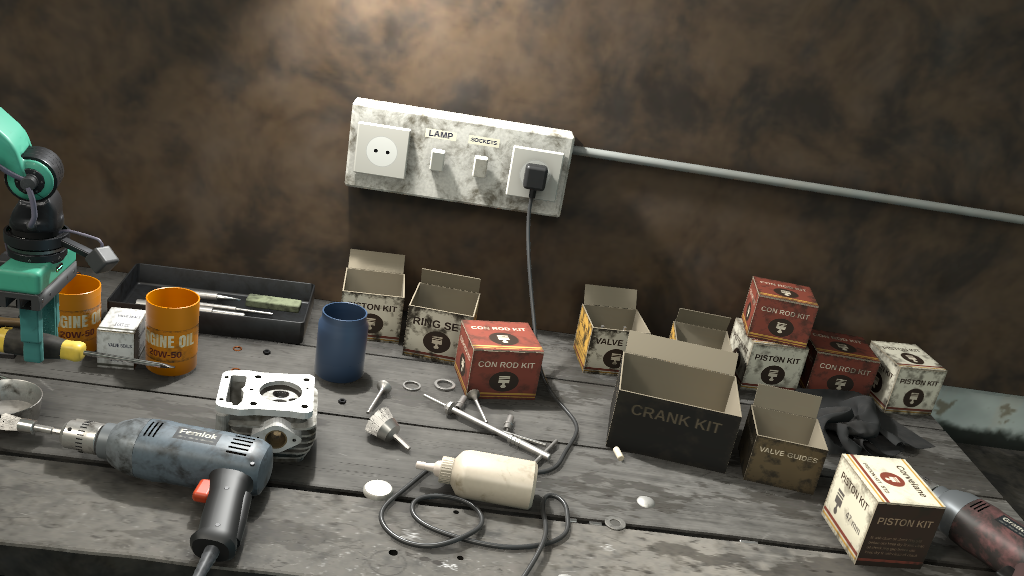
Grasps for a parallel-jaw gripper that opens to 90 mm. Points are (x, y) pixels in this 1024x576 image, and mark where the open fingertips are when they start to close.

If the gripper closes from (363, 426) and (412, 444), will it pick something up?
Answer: Yes

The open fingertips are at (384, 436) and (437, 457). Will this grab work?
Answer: No

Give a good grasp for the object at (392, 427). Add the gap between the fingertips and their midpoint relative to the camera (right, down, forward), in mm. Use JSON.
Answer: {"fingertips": [[352, 430], [412, 436]], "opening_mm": 81, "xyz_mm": [-176, 198, 1255]}

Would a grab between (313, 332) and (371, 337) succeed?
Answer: Yes

